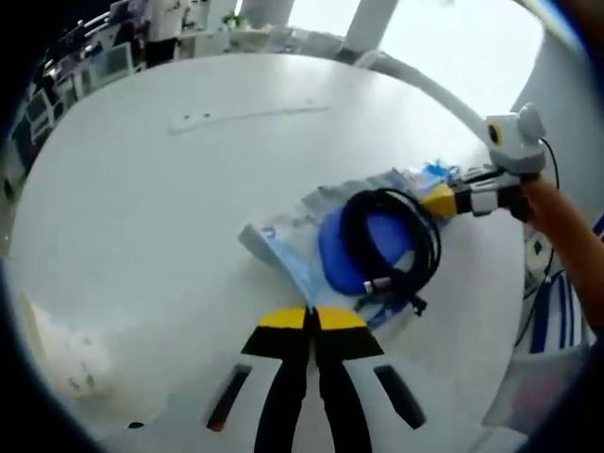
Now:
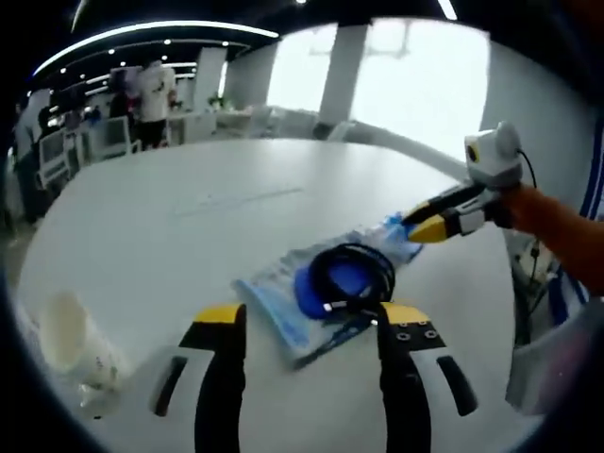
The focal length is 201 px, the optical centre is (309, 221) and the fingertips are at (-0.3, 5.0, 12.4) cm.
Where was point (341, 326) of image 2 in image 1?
[378, 308]
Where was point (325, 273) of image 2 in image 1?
[364, 230]
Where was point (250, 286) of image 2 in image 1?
[265, 238]
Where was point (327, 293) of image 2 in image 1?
[366, 261]
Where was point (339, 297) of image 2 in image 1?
[382, 271]
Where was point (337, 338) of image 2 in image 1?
[370, 325]
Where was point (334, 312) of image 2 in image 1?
[375, 294]
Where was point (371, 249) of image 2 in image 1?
[416, 202]
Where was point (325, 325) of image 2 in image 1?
[359, 305]
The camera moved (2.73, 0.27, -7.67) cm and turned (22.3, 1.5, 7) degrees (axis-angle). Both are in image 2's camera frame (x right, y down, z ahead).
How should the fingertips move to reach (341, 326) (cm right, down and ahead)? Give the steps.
In image 1: (378, 308)
Lens distortion: noticeable, but triangulation still works here
With the camera's turn undone = (378, 308) rotated by (-22.3, -1.5, -7) degrees = (410, 412)
Disparity in y = 412 - 326 = 86 px
Pixels from centre = 412 - 221 = 191 px
Depth = (focal length × move down - pixels from centre × move ahead) / disparity = (201 × 0.27 - 191 × (-7.67)) / 86 = (54.27 - (-1464.97)) / 86 = 1519.24 / 86 = 17.7 cm
Right of the camera ≈ 3.1 cm
Down from the camera ≈ 10.4 cm
From the fingertips = (right, down, depth) - fingertips = (3.1, 10.4, 17.7) - (-0.3, 5.0, 12.4) = (3.4, 5.4, 5.3) cm
Would the fingertips close on that exact spot? no
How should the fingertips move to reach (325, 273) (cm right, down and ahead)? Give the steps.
In image 1: (364, 230)
Lens distortion: small
With the camera's turn undone = (364, 230) rotated by (-22.3, -1.5, -7) degrees = (369, 306)
Disparity in x = 369 - 325 = 44 px
Pixels from centre = 369 - 309 = 60 px
Depth = (focal length × move right - pixels from centre × move ahead) / disparity = (201 × 2.73 - 60 × (-7.67)) / 44 = (548.73 - (-460.2)) / 44 = 1008.93 / 44 = 22.9 cm
Right of the camera ≈ 1.9 cm
Down from the camera ≈ 6.2 cm
From the fingertips = (right, down, depth) - fingertips = (1.9, 6.2, 22.9) - (-0.3, 5.0, 12.4) = (2.2, 1.2, 10.5) cm
Would the fingertips close on that exact spot? no
